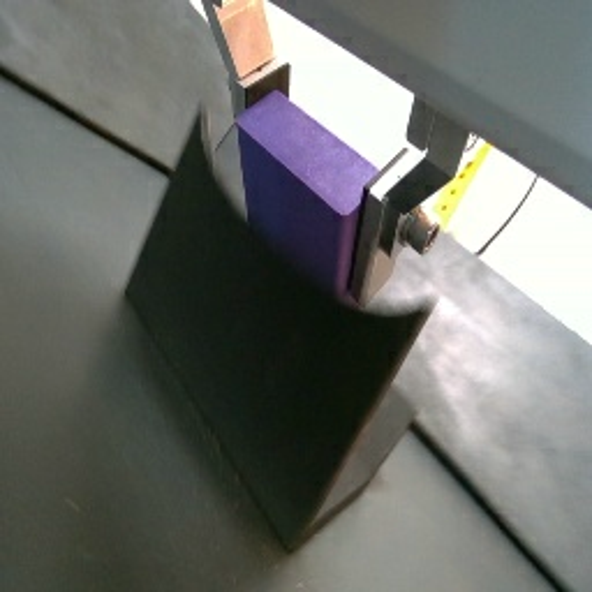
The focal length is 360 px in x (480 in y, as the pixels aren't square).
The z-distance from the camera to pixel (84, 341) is 12.9 cm.
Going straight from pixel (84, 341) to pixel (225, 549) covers 7.4 cm.
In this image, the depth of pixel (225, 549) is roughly 10.3 cm.
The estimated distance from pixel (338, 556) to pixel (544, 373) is 30.8 cm.
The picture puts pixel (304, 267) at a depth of 12.6 cm.
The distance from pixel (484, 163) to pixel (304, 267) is 53.1 cm.
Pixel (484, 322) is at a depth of 37.2 cm.
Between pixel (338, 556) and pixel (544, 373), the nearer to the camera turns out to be pixel (338, 556).
